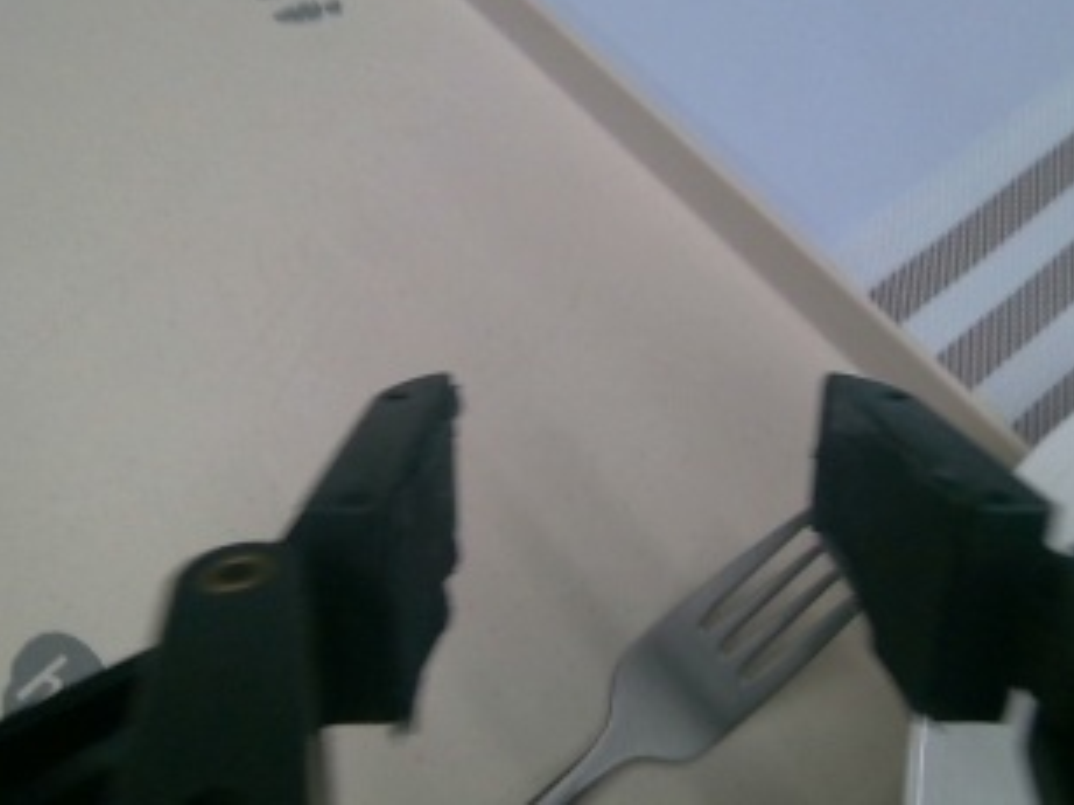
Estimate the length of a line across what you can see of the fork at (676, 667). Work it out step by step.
True size: about 2.3 cm
Edge pixels: (648, 633), (729, 730)
Size in the image = sqrt((729 - 648)^2 + (730 - 633)^2) = 126 px
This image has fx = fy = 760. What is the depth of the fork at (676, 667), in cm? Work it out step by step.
Distance = focal length * true size / size in the image = 760 * 2.3 / 126 = 13.9 cm
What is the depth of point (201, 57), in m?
0.224
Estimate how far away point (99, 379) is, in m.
0.177
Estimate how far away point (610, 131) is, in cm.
20.9
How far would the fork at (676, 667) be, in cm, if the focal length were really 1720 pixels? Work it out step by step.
Distance = focal length * true size / size in the image = 1720 * 2.3 / 126 = 31.4 cm
